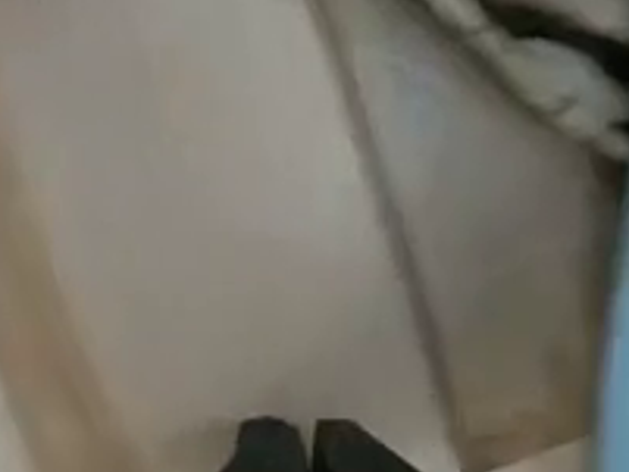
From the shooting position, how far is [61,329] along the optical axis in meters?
0.103

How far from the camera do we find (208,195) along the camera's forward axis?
105mm

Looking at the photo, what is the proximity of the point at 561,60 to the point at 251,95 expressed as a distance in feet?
0.101

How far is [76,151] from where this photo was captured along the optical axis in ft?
0.335

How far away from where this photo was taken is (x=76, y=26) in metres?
0.101

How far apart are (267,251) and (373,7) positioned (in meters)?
0.027

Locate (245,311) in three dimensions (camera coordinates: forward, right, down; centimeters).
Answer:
(10.7, -0.7, 0.8)

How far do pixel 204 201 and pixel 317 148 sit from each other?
0.51 inches

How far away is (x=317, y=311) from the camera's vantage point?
109mm

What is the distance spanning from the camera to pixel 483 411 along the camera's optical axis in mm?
113

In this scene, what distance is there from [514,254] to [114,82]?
0.046 m

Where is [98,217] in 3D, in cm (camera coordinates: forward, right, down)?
(10.3, -2.2, -0.2)

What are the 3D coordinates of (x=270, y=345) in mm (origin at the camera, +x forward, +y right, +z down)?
(108, -5, 12)

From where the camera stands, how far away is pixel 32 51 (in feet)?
0.329

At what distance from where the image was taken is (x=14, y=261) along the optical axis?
0.334ft

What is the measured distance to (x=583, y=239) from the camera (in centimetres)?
11.3

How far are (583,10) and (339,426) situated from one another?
0.048 meters

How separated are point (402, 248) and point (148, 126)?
29 mm
